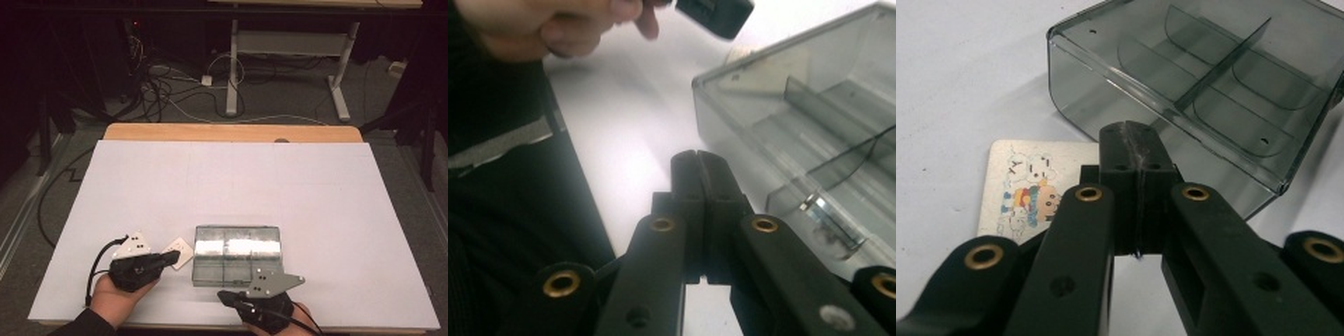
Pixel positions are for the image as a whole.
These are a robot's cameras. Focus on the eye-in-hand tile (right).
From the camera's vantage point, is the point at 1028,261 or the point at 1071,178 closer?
the point at 1028,261

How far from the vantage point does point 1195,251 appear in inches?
2.54

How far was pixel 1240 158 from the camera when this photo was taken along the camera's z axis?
0.12 metres

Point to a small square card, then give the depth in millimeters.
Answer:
[1022, 189], 139 millimeters

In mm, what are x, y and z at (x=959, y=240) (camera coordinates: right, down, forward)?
(-67, 30, 125)

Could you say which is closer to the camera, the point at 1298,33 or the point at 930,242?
the point at 930,242

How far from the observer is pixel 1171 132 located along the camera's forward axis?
0.425 feet

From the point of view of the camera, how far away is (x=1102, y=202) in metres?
0.07

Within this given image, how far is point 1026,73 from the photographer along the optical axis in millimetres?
192

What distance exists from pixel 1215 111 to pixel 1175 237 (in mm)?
145

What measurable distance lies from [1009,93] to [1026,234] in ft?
0.30

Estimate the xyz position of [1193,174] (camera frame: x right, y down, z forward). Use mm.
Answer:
(32, 3, 135)

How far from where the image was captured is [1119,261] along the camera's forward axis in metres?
0.13

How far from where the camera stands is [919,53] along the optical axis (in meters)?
0.18

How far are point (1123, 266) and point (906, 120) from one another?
133 millimetres

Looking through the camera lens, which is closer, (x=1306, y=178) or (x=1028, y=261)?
(x=1028, y=261)

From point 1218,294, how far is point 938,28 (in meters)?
0.23

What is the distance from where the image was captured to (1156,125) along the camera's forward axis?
133 mm
